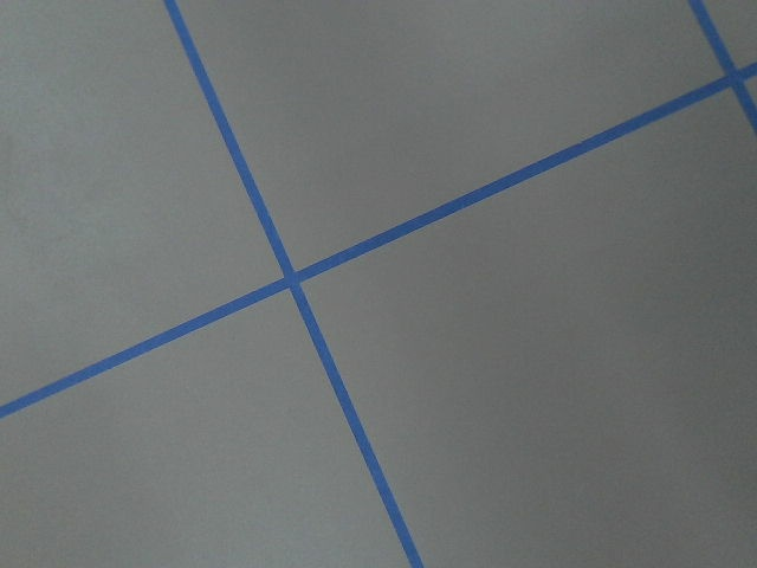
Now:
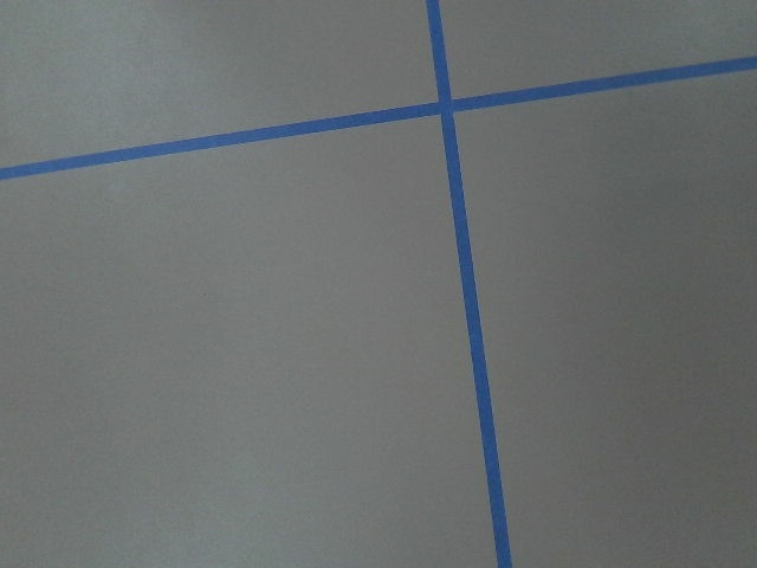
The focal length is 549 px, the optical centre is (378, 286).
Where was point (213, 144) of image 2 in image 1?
[97, 371]
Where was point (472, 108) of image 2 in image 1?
[313, 275]
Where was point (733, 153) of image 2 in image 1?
[549, 252]
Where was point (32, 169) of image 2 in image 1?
out of view
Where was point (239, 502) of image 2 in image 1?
out of view
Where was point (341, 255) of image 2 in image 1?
[239, 438]
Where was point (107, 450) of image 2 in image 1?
out of view
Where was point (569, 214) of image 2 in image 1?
[424, 347]
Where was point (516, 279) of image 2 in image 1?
[396, 417]
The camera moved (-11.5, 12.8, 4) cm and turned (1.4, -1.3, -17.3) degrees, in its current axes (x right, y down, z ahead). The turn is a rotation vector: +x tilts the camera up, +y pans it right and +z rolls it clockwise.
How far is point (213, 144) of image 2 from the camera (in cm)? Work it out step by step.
In image 1: (97, 371)
Lens distortion: small
Corrected for the turn = (97, 371) rotated by (-1.4, 1.3, 17.3) degrees = (97, 299)
Parallax in y = 299 - 144 = 155 px
Pixels from centre = 299 - 286 = 13 px
Depth = (focal length * move down - pixels from centre * move ahead) / parallax = (549 * 12.8 - 13 * 4) / 155 = (7027.2 - 52) / 155 = 6975.2 / 155 = 45.0 cm
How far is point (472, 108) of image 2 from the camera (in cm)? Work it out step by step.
In image 1: (313, 275)
Lens distortion: small
Corrected for the turn = (313, 275) rotated by (-1.4, 1.3, 17.3) degrees = (330, 271)
Parallax in y = 271 - 108 = 163 px
Pixels from centre = 271 - 286 = -15 px
Depth = (focal length * move down - pixels from centre * move ahead) / parallax = (549 * 12.8 - (-15) * 4) / 163 = (7027.2 - (-60)) / 163 = 7087.2 / 163 = 43.5 cm
